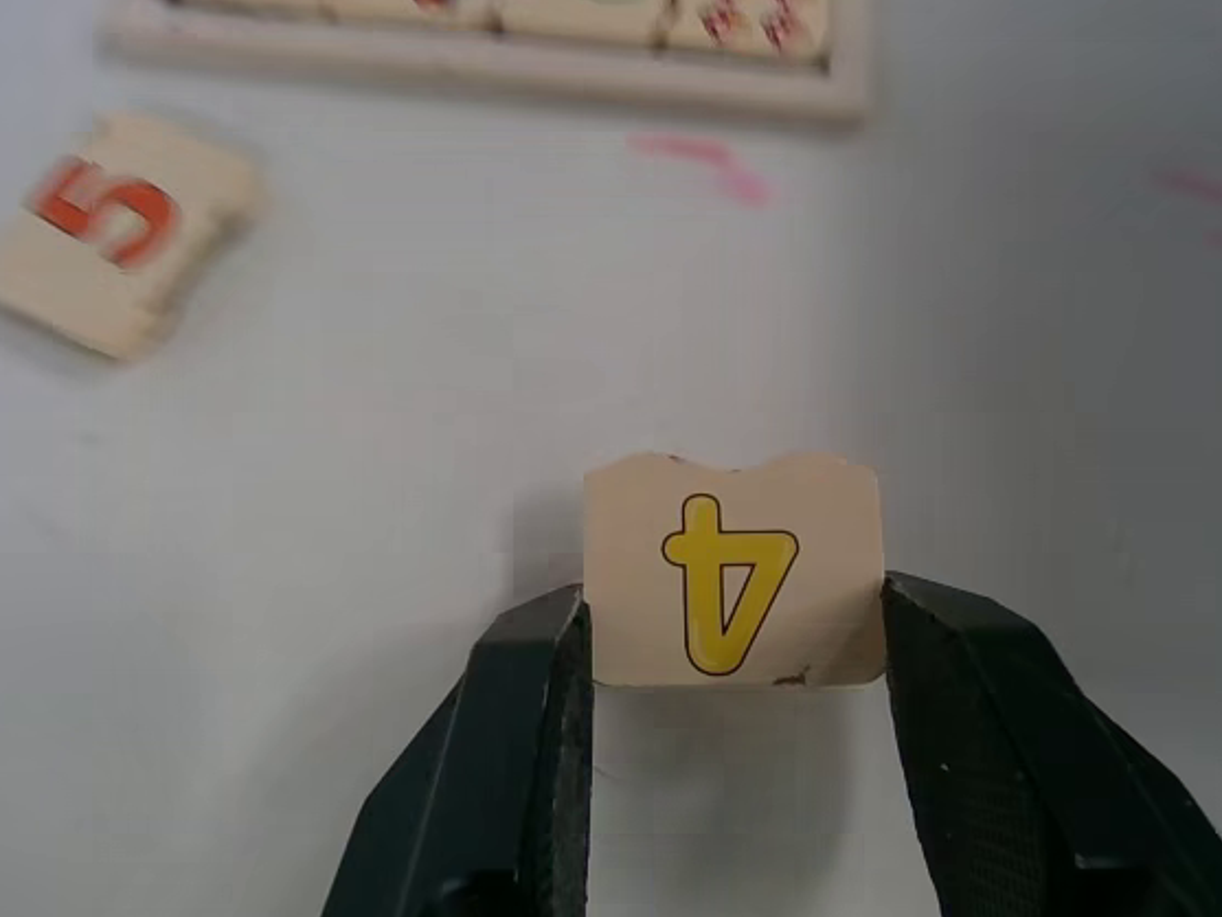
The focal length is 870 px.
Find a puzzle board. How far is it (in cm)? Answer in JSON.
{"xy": [782, 55], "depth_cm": 14.6}
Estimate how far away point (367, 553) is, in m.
0.11
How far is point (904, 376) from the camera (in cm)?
12.6
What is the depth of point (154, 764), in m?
0.10
